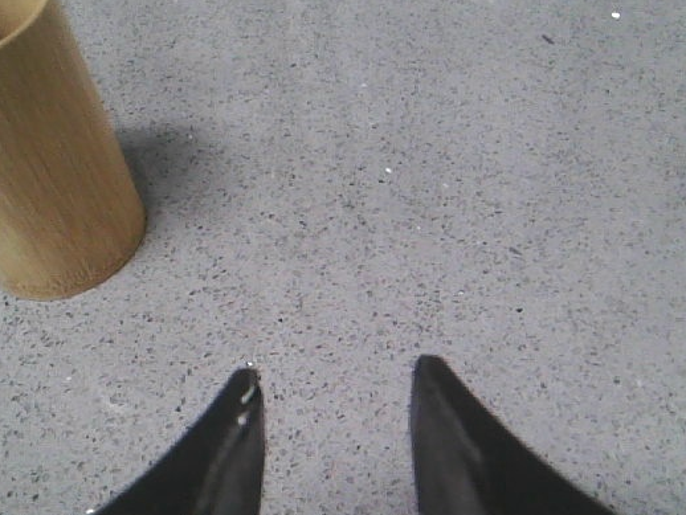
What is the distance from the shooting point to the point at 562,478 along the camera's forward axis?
0.256 ft

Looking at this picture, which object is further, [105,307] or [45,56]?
[105,307]

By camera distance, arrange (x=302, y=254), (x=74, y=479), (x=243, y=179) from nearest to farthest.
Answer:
(x=74, y=479) → (x=302, y=254) → (x=243, y=179)

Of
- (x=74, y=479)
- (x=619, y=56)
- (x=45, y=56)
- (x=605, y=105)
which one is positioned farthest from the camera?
(x=619, y=56)

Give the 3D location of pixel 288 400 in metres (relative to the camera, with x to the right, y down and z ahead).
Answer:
(-0.023, 0.060, 0.274)

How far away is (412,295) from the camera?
0.303 metres

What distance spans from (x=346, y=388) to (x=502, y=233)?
113mm

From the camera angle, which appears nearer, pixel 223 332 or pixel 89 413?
pixel 89 413

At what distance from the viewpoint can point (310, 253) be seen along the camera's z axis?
31.9 centimetres

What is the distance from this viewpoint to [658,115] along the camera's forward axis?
37.2 cm

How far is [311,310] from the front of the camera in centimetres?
30.0

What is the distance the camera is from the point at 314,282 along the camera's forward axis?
1.014 feet

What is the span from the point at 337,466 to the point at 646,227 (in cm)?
19.1

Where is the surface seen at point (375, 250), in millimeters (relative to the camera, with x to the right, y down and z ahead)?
(16, -3, 320)

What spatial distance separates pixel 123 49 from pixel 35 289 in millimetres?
197

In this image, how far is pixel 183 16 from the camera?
44.4 centimetres

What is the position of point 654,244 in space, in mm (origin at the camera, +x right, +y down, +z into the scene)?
(150, -7, 318)

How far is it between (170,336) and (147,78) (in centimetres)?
19.0

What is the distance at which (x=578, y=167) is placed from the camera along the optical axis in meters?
0.349

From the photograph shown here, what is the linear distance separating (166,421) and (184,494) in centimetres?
20.6

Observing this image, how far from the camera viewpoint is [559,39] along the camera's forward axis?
41.7cm

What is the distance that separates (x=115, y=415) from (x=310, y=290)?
0.325 ft
